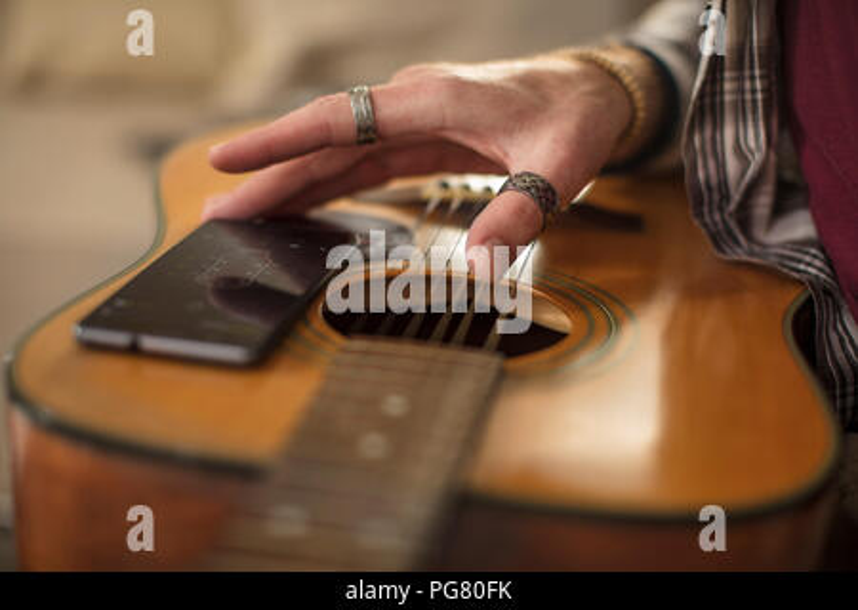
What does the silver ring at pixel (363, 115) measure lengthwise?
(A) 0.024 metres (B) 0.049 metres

A

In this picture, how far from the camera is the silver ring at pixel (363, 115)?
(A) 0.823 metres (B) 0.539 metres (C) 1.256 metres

B

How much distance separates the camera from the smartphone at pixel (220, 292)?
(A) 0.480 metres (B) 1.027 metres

A

